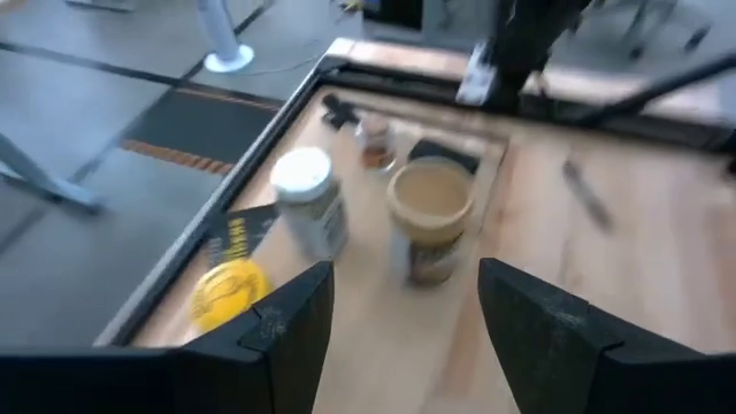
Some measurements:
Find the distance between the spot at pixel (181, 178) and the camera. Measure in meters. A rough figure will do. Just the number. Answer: 1.75
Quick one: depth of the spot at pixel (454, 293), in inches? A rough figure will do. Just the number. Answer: 13
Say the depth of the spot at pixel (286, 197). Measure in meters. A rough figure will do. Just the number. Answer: 0.28
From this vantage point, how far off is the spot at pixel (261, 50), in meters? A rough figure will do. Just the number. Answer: 2.46
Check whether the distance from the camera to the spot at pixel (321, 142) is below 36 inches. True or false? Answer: True.
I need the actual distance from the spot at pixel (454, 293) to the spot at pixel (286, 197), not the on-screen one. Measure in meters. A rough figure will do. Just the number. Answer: 0.17
